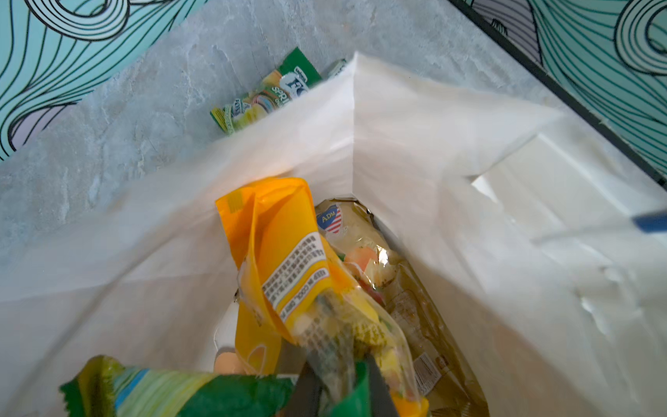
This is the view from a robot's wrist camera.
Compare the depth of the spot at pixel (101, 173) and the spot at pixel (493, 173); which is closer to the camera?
The spot at pixel (493, 173)
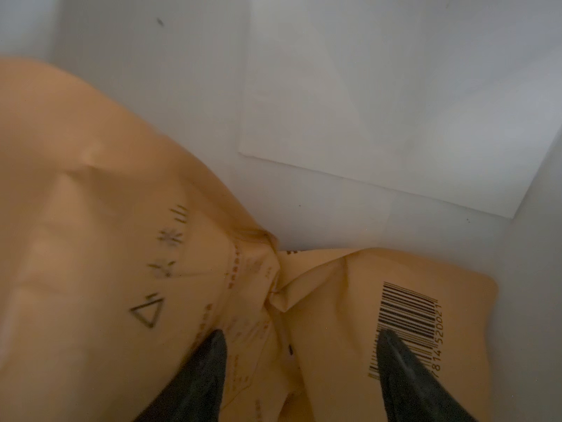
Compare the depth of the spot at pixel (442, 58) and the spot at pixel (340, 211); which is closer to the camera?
The spot at pixel (442, 58)
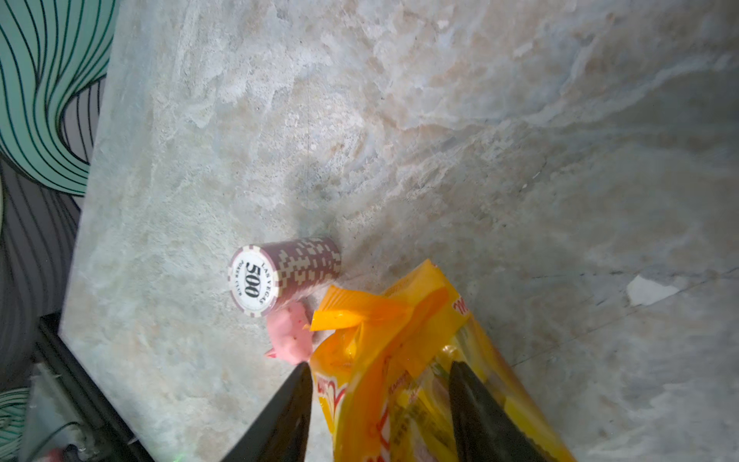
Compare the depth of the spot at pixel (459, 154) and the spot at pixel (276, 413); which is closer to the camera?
The spot at pixel (276, 413)
